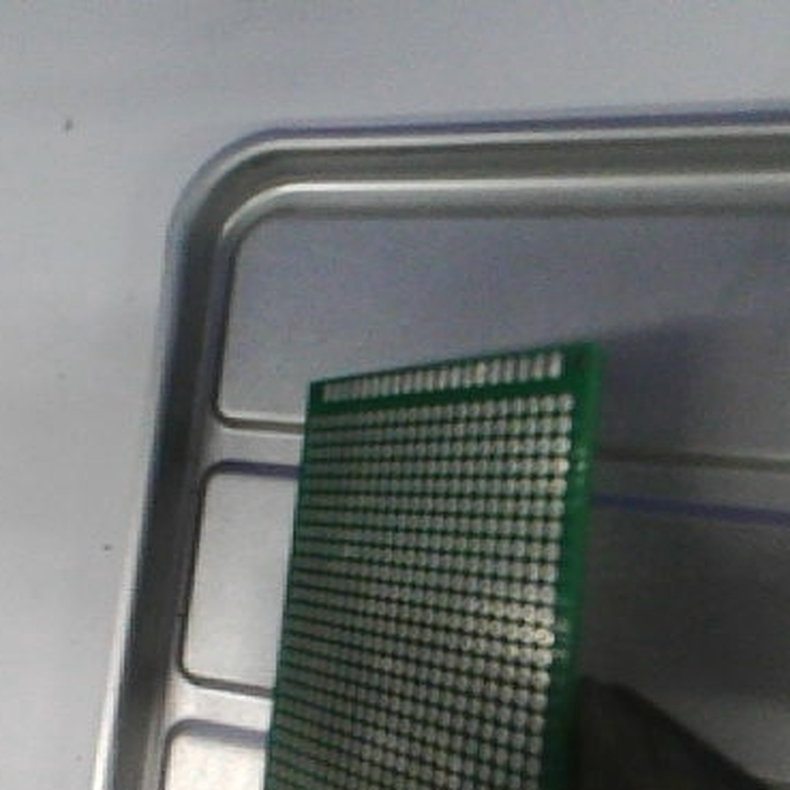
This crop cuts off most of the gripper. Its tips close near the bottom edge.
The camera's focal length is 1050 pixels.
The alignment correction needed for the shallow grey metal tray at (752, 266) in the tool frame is 2.8 inches right and 1.8 inches up.
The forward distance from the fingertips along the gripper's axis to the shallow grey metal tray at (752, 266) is 2.4 inches.
